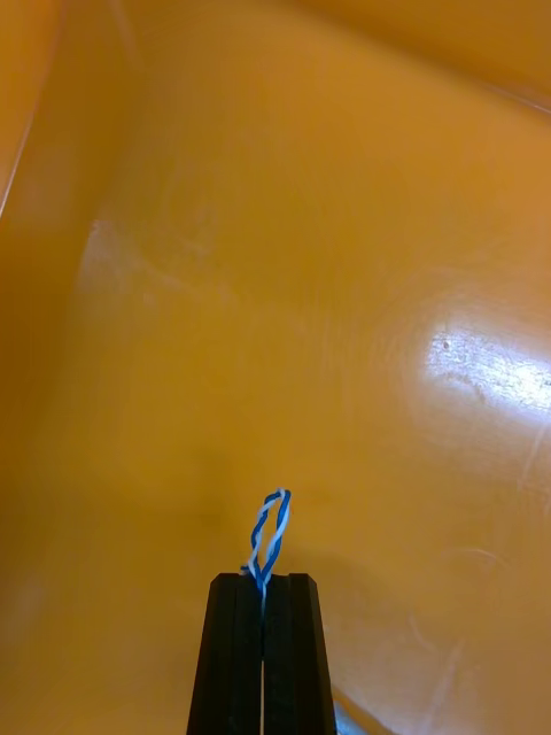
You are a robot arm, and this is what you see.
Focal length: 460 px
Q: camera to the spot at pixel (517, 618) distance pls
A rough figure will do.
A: It's about 5 inches away.
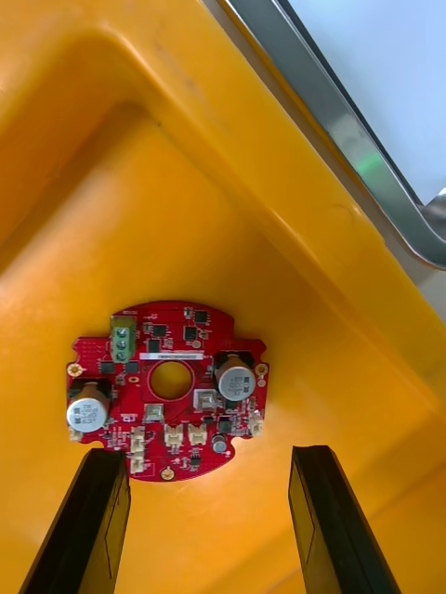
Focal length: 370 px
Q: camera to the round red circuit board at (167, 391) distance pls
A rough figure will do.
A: It's about 7 inches away.
